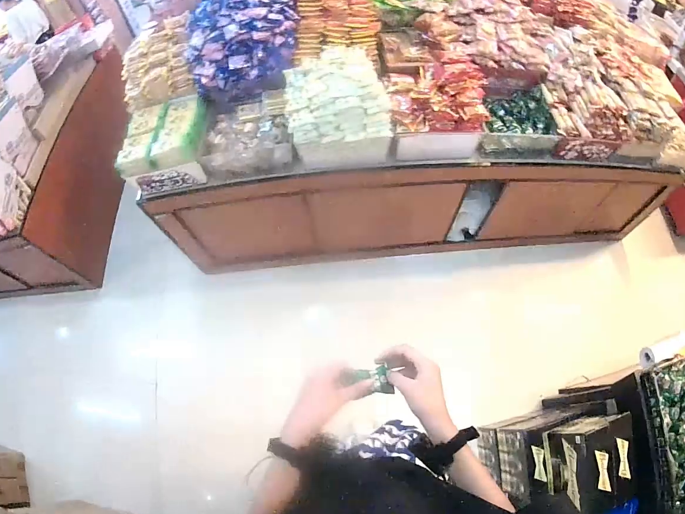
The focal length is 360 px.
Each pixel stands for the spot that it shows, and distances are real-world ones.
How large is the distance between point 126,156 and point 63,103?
3.261 feet

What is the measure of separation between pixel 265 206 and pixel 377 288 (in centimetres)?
72.9

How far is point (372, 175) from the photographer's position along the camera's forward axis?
4.018ft

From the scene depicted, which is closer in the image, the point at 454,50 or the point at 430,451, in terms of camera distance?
the point at 430,451

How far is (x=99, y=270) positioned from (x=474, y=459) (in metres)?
2.089

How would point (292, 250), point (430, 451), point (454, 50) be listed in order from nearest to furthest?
point (430, 451), point (454, 50), point (292, 250)

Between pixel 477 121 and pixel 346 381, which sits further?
pixel 477 121

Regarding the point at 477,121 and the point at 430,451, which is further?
the point at 477,121

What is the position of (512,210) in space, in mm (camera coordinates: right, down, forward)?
(820, -227, 1603)

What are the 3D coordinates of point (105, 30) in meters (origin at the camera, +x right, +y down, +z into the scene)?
(-1.551, -1.526, 1.666)

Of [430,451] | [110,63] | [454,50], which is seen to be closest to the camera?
[430,451]

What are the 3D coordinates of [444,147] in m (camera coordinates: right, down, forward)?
(0.327, -0.351, 1.094)

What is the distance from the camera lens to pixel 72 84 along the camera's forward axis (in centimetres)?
145.7

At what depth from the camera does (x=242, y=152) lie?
42.87 inches

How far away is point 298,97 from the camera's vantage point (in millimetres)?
959

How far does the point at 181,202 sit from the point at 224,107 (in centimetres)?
38.1

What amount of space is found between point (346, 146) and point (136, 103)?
0.764 meters

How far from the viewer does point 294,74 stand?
100.6cm

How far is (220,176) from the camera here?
44.61 inches

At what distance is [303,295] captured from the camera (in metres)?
1.659

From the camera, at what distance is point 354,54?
37.28 inches

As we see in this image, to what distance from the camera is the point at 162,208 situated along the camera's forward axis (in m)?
1.245

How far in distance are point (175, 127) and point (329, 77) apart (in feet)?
1.722
